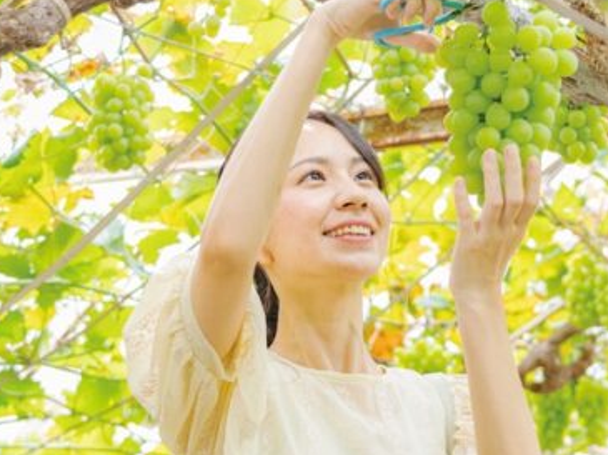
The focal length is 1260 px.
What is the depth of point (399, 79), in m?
2.193
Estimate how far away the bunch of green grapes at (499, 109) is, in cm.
120.1
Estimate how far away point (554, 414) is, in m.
4.355
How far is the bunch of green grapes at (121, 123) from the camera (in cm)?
273.8
